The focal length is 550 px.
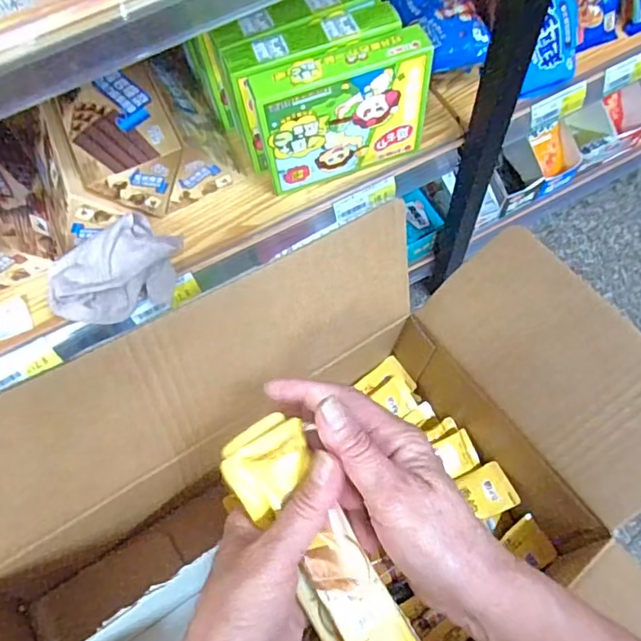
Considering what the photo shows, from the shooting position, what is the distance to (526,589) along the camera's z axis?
25.3cm

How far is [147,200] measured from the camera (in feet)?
1.937

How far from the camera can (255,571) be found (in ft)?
0.821

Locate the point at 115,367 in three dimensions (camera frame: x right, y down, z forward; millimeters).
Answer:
(-110, 25, 294)

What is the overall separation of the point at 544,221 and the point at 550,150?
0.179 m

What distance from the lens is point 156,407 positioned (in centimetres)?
32.2

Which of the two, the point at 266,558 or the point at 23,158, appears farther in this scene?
the point at 23,158

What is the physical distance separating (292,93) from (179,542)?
0.395 m

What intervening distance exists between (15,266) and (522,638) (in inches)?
22.19

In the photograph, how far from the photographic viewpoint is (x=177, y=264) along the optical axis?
1.951ft

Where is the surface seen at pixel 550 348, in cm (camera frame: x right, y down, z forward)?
(16.3, 2.0, 38.9)

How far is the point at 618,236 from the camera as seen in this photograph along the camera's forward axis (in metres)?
1.009

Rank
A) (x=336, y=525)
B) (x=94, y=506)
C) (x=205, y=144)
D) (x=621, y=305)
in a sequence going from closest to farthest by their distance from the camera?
(x=336, y=525) → (x=94, y=506) → (x=205, y=144) → (x=621, y=305)

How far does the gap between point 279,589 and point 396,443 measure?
8.8 cm

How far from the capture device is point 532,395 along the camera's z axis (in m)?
0.394

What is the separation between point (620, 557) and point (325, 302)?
25.1cm

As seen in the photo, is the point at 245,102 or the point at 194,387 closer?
the point at 194,387

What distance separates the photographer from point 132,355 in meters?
0.297

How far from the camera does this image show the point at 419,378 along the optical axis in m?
0.482

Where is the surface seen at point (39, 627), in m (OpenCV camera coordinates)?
(-0.196, 0.214, 0.382)

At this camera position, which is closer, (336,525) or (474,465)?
(336,525)

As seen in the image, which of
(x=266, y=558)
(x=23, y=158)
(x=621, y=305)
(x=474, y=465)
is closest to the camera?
(x=266, y=558)

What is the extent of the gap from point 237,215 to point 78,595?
0.399 meters
